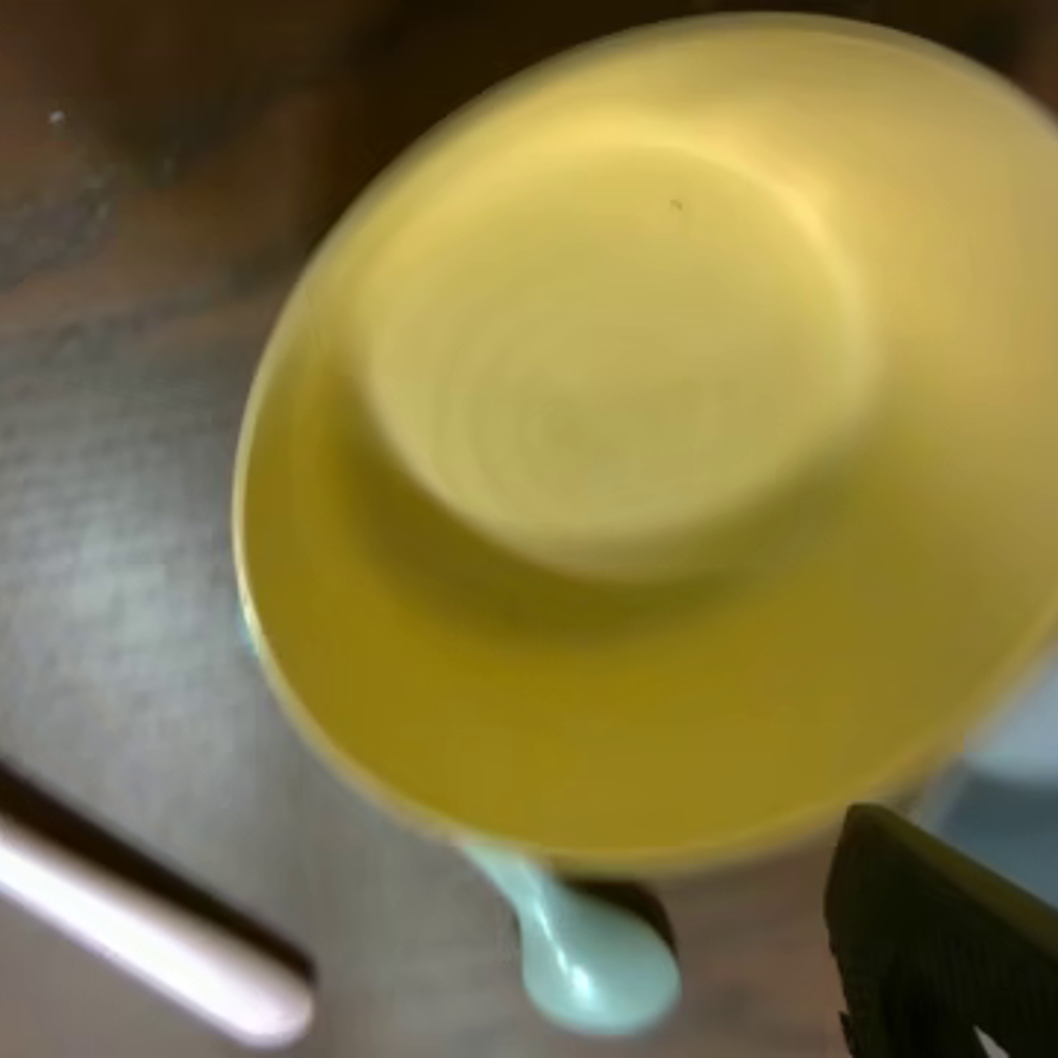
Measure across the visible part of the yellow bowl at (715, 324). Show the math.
True span ≈ 11.8 cm
Edge pixels: (391, 168), (987, 710)
Apparent span = √((987 - 391)² + (710 - 168)²) = 806 px
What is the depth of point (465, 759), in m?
0.151
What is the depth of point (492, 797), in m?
0.149
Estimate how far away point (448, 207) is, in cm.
14.5
